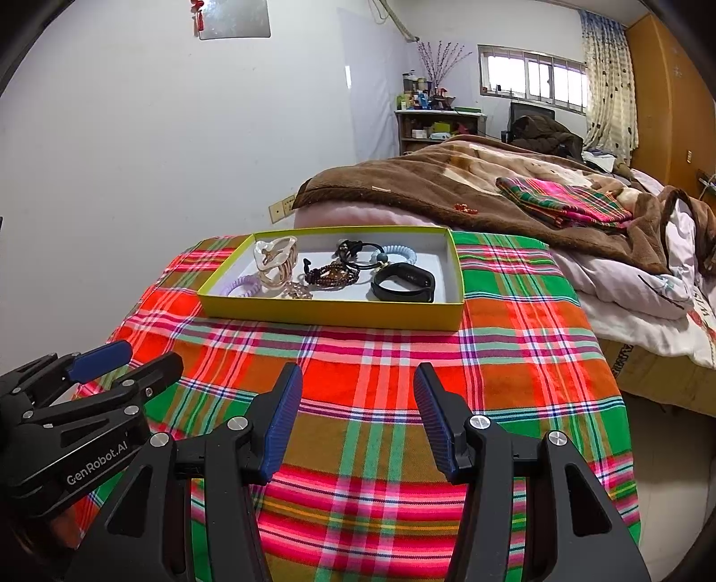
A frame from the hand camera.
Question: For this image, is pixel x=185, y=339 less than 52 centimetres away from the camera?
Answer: Yes.

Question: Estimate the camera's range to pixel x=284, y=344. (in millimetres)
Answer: Close to 248 millimetres.

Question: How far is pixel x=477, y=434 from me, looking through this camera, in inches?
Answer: It's about 2.7 inches away.

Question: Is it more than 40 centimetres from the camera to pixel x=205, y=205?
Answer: Yes.

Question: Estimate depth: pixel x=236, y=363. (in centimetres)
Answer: Roughly 23.5 centimetres from the viewpoint.

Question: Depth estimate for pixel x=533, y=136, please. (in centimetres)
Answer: Approximately 151.8 centimetres.

